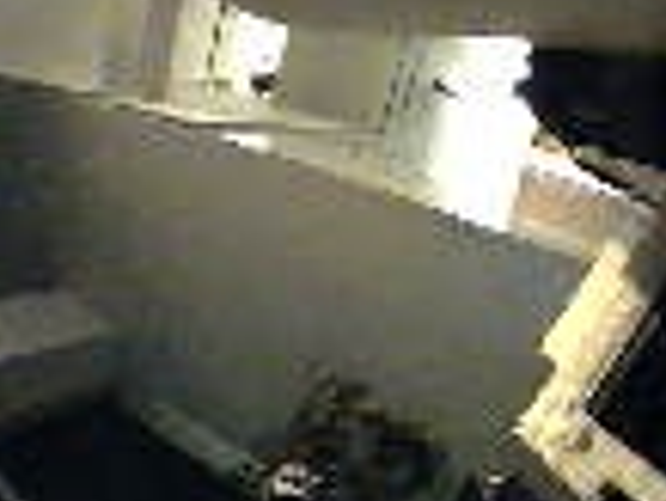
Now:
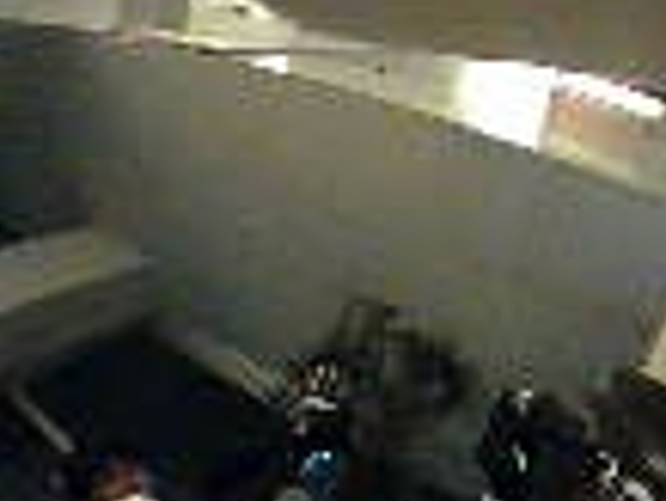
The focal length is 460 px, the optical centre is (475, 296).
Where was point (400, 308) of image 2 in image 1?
[370, 389]
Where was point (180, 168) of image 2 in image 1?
[155, 237]
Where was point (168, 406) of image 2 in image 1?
[129, 478]
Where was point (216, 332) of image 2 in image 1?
[183, 406]
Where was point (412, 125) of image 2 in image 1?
[389, 208]
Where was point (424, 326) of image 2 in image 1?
[394, 409]
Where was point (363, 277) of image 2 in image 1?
[334, 358]
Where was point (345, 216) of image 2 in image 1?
[316, 296]
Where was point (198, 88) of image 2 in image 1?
[177, 158]
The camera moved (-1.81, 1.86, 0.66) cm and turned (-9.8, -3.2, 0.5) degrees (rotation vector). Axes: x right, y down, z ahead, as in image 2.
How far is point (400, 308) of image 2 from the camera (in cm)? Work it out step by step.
Match in image 1: (370, 389)
Lens distortion: small
Without the rotation = (370, 389) rotated by (9.8, 3.2, -0.5) degrees = (399, 309)
Disparity in x = 399 - 400 = -1 px, too small to triangulate
Depth by eye ≈ 224.7 cm
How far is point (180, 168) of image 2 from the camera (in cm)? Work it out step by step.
Match in image 1: (155, 237)
Lens distortion: too large to triangulate
Depth by eye ≈ 222.6 cm
